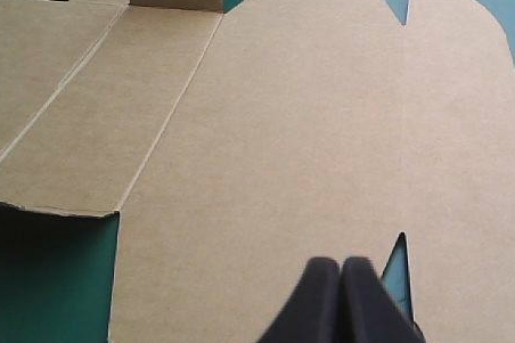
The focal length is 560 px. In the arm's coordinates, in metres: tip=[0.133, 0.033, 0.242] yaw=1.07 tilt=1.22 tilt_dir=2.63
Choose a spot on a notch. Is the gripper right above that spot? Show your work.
Notch: pixel (398, 256)
Where the gripper would land: below the picture
Gap right in the picture ≈ 0.044 m
Gap up in the picture ≈ 0.141 m
Picture right, in the arm's axes = (cos(yaw), sin(yaw)) = (cos(1.07), sin(1.07)) = (0.480, 0.877)
Picture up, in the arm's axes = (-sin(yaw), cos(yaw)) = (-0.877, 0.480)
Move = gap right * picture right + gap up * picture up = 0.044 * (0.480, 0.877) + 0.141 * (-0.877, 0.480) = (-0.103, 0.106) m
New position = tip + move = (0.133, 0.033) + (-0.103, 0.106) = (0.030, 0.139) m
Distance to move = sqrt((-0.103)^2 + 0.106^2) = 0.148 m
Lined up (within 0.02 m)? 0.148 >= 0.02, so no
